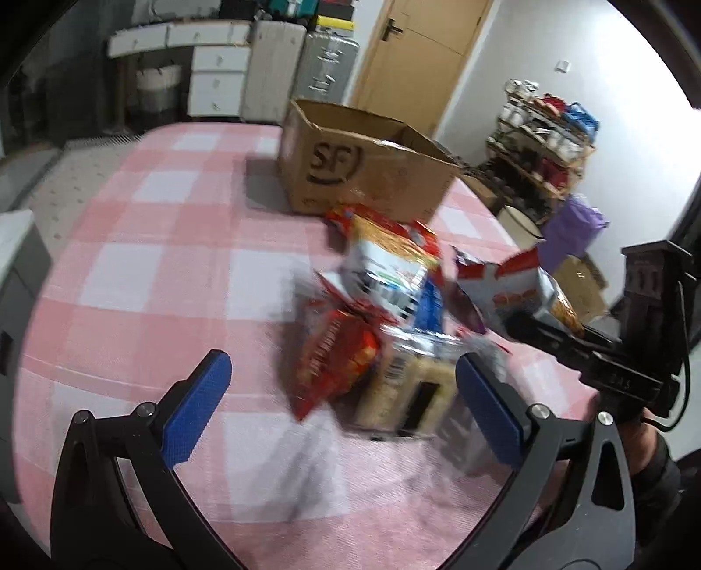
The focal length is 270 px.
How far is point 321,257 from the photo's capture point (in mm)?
330

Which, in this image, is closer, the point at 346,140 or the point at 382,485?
the point at 382,485

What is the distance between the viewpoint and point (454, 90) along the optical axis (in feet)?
8.54

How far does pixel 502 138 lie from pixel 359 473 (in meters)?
2.90

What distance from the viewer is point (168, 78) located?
1338 mm

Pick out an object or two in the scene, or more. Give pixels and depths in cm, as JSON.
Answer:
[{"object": "pink checked tablecloth", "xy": [153, 262], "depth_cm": 25.1}]

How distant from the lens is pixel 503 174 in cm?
218.0

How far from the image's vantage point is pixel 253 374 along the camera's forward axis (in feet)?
0.68

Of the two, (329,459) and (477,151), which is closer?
(329,459)

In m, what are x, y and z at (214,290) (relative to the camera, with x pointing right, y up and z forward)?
(-0.132, -0.013, 0.254)

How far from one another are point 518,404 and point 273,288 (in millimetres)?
249

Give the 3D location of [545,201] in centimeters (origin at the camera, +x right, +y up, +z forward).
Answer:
(176.5, 66.2, 180.0)

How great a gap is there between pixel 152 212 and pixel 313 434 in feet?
1.15

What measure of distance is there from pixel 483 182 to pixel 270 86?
2.09 metres

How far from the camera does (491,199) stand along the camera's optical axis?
82.36 inches

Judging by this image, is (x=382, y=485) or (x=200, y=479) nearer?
(x=200, y=479)

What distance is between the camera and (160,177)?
0.37 metres

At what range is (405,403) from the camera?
178 millimetres
